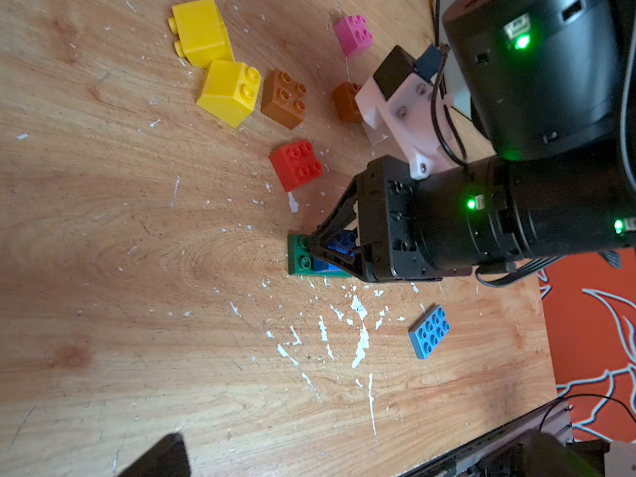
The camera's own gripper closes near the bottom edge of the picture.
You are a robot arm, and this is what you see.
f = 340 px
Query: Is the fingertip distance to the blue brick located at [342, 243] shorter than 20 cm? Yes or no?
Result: Yes.
